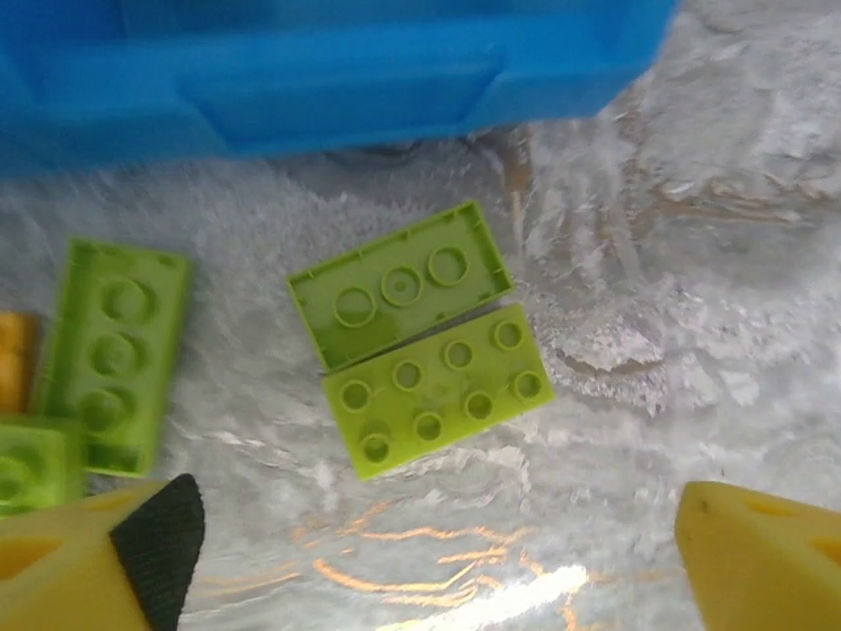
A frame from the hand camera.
State whether the gripper appears to the left or right of the small orange block at (19, 327) in the photo.
a. right b. left
Answer: a. right
Is the green brick at (436, 391) within 46 mm of the gripper's fingertips by straight-line distance?
a. No b. Yes
Answer: a. No
